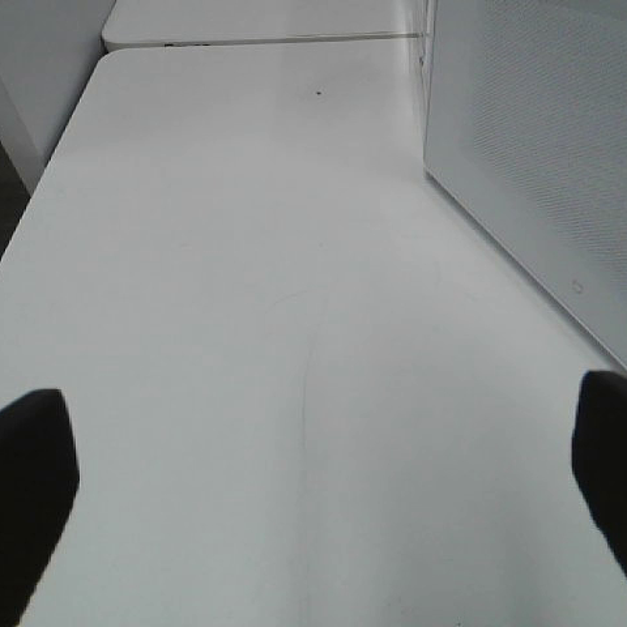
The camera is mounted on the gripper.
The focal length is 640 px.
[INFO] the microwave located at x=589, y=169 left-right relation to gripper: right
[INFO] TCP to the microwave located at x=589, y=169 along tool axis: 26 centimetres
